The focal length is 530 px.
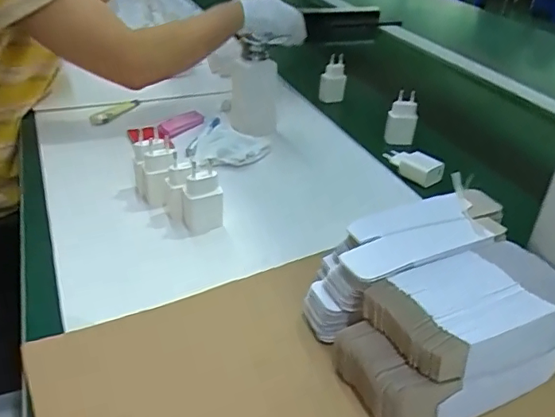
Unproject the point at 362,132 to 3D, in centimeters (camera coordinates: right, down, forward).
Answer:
(27.0, -24.2, 167.6)

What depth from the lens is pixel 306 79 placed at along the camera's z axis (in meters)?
1.466

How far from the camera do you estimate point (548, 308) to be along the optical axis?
1.263ft

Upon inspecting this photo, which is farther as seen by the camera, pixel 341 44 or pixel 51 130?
pixel 341 44

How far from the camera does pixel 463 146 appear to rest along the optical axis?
181.1 cm

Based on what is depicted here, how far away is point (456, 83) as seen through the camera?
1647 mm

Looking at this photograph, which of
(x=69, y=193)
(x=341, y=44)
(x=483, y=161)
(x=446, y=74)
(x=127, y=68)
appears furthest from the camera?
(x=483, y=161)

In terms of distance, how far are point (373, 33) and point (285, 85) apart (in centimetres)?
74.7

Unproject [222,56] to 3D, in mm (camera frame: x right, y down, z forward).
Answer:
(-93, -254, 885)

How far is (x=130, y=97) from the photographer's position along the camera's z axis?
814mm

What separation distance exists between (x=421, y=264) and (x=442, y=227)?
5.5 cm

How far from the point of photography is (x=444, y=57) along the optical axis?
5.143 feet

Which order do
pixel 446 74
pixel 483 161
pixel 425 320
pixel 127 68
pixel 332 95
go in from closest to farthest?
pixel 425 320 < pixel 127 68 < pixel 332 95 < pixel 446 74 < pixel 483 161

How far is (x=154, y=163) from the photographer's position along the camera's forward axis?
576mm

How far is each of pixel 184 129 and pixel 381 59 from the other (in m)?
0.906

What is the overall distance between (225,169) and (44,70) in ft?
1.124

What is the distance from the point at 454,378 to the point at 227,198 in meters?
0.352

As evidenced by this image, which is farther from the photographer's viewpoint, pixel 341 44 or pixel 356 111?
pixel 356 111

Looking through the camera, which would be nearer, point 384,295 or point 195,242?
point 384,295

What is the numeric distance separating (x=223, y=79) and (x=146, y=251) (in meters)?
0.493

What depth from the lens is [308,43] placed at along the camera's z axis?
1.348 metres

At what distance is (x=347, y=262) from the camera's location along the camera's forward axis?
0.426m

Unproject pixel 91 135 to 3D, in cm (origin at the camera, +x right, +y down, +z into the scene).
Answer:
(-26.4, -10.3, 74.8)
